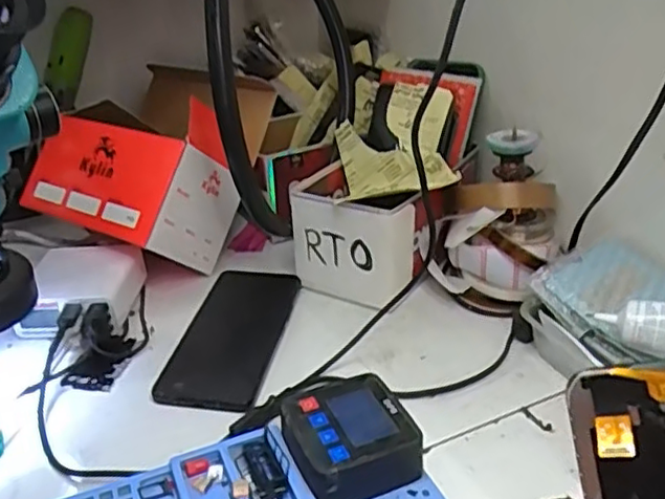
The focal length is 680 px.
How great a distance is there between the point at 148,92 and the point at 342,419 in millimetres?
450

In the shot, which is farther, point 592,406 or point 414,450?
point 414,450

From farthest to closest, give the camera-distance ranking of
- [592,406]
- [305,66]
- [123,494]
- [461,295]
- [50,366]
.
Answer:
[305,66]
[461,295]
[50,366]
[123,494]
[592,406]

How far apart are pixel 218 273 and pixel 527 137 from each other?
29.3 cm

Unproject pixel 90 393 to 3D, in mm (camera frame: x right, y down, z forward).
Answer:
(-175, 104, 484)

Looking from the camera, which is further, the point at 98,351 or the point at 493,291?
the point at 493,291

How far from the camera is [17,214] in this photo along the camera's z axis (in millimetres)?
702

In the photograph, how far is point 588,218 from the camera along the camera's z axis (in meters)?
0.53

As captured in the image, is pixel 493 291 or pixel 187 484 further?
pixel 493 291

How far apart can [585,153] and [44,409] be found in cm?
44.7

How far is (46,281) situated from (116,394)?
132 mm

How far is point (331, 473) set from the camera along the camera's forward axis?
1.200 ft

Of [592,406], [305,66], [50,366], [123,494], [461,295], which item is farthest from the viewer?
[305,66]

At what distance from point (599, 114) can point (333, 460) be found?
1.108 feet

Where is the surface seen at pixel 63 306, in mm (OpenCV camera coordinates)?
(-211, 45, 524)

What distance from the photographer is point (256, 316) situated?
1.825 ft

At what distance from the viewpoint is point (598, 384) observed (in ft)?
0.62

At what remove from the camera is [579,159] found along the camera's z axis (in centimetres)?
54.0

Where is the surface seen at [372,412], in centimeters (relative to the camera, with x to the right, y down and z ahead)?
(2.4, 9.7, 40.5)

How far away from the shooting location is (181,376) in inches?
19.09

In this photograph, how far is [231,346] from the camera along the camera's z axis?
516mm

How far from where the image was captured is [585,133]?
535mm

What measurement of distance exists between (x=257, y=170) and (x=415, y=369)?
25.6 cm
